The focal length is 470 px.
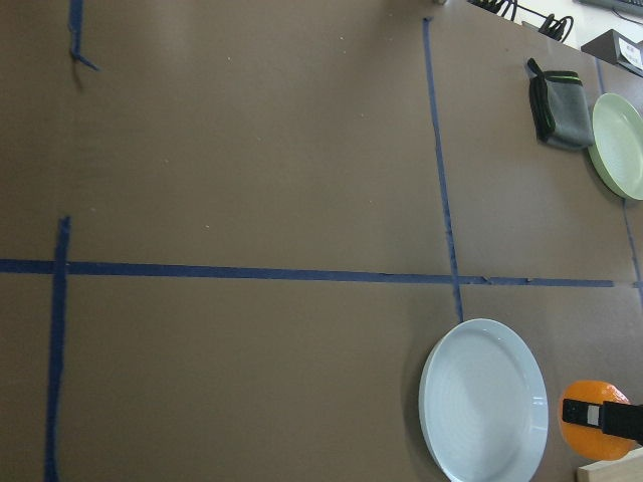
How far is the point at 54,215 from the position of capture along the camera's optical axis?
0.355 m

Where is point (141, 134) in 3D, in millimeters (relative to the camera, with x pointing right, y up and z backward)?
(-155, 93, -400)

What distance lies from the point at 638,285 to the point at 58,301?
0.796 m

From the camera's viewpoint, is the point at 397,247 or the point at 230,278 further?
the point at 397,247

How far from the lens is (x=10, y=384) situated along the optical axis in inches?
12.65

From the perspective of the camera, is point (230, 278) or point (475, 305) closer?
point (230, 278)

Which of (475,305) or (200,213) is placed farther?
(475,305)

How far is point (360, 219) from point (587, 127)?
457 millimetres

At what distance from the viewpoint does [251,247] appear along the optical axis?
0.429m

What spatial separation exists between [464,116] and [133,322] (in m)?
0.471

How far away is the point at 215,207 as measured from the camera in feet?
1.375

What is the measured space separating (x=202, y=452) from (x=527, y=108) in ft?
2.032

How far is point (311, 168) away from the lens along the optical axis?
1.568 ft

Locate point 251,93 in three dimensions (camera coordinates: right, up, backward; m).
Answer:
(-0.069, 0.147, -0.460)

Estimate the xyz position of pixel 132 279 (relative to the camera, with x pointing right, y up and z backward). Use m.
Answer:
(-0.152, -0.029, -0.374)

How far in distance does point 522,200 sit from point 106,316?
530 millimetres

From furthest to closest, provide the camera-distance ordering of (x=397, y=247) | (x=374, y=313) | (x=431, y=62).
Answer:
(x=431, y=62) → (x=397, y=247) → (x=374, y=313)

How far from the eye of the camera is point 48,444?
0.325 meters

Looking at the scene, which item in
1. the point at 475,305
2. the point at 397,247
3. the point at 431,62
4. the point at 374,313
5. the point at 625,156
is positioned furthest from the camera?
the point at 625,156

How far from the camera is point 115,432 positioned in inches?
13.64

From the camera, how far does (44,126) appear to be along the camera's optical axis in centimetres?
36.4

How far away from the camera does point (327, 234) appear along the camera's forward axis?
18.54 inches

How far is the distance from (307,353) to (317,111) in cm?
25.0
